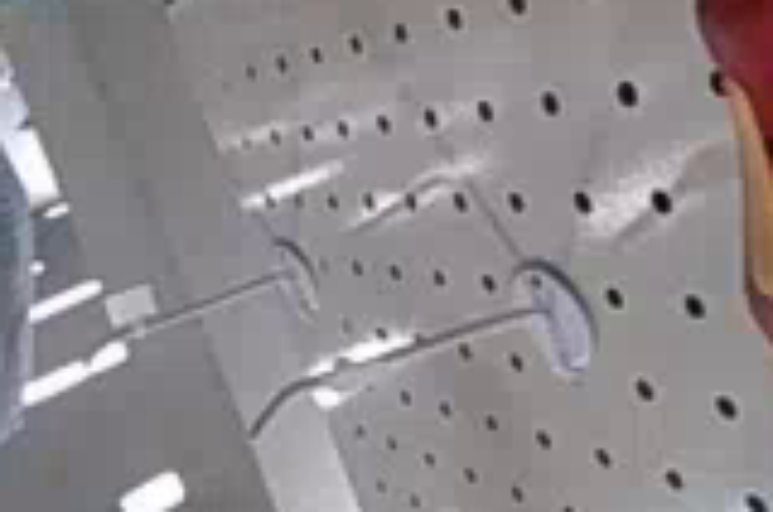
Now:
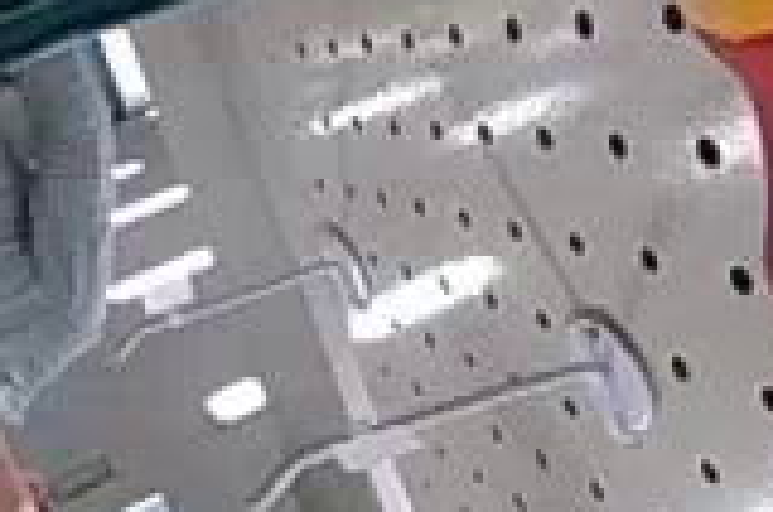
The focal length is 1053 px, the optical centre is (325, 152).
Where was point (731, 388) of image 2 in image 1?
[660, 306]
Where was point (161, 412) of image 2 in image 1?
out of view
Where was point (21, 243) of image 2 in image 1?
out of view
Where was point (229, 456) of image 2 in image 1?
out of view
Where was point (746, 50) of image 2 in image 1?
out of view
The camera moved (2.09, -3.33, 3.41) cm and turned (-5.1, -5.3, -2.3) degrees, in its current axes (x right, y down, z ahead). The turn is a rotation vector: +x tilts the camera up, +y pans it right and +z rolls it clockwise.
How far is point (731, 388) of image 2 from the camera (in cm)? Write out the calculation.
In image 1: (660, 306)
Lens distortion: small
Corrected for the turn = (660, 306) rotated by (5.1, 5.3, 2.3) degrees = (762, 230)
Disparity in y = 230 - 388 = -158 px
Pixels from centre = 230 - 152 = 78 px
Depth = (focal length * move down - pixels from centre * move ahead) / disparity = (1053 * (-3.33) - 78 * 3.41) / (-158) = (-3506.49 - 265.98) / (-158) = -3772.47 / (-158) = 23.9 cm
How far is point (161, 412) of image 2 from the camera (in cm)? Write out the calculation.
In image 1: out of view, so can't triangulate
Estimated depth ≈ 343.7 cm
